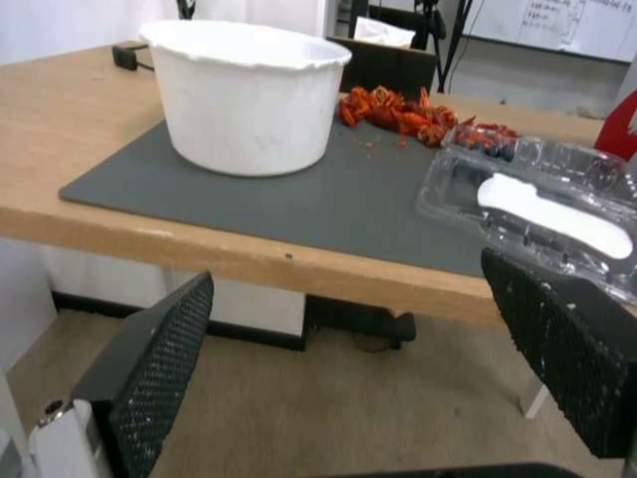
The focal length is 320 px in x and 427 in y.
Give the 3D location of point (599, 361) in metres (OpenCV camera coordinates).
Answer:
(0.060, 0.019, 0.068)

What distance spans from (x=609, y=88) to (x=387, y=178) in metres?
3.279

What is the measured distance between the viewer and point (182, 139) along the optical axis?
0.323 meters

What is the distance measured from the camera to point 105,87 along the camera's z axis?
506mm

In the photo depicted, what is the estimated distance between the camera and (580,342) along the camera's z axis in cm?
7.3

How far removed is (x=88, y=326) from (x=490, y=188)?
4.497ft

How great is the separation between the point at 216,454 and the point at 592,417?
101.1 centimetres

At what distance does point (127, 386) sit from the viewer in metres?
0.071

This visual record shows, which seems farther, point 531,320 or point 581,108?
point 581,108

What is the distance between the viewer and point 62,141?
34.9cm

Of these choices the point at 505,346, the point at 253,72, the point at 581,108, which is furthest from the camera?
the point at 581,108

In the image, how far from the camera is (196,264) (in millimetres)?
249

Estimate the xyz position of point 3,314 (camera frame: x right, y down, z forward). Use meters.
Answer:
(-0.958, 0.168, 0.964)

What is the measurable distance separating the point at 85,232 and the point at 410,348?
121.0 centimetres

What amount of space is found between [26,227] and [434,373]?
1.225 m

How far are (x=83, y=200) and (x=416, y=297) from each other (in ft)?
0.907

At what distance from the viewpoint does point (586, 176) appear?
0.388 meters

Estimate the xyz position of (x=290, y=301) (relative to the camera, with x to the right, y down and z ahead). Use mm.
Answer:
(-100, 161, 1135)

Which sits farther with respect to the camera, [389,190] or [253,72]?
[389,190]

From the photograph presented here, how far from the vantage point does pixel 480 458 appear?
0.999 metres

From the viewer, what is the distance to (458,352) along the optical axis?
1295 mm

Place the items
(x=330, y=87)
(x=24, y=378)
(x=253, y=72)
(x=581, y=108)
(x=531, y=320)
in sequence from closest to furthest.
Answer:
(x=531, y=320) → (x=253, y=72) → (x=330, y=87) → (x=24, y=378) → (x=581, y=108)

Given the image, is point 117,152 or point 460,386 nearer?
point 117,152
